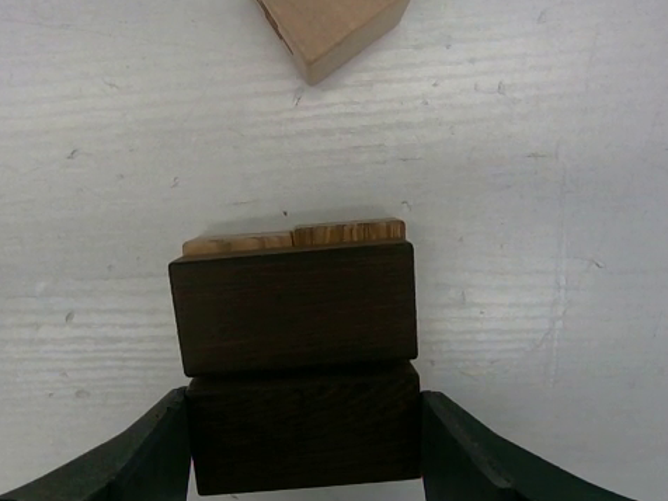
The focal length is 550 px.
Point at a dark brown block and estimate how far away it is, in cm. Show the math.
Position in the image: (302, 430)
Endpoints: (191, 437), (419, 420)
Size in pixels = √((419 - 191)² + (437 - 420)²) = 229 px
Physical size ≈ 5.8 cm
Distance from the camera = focal length × physical size / size in pixels = 550 × 5.8 / 229 = 13.9 cm
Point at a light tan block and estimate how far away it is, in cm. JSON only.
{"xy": [341, 21], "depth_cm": 11.8}
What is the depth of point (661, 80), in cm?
14.6
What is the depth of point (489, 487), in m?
0.090
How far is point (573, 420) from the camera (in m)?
0.171
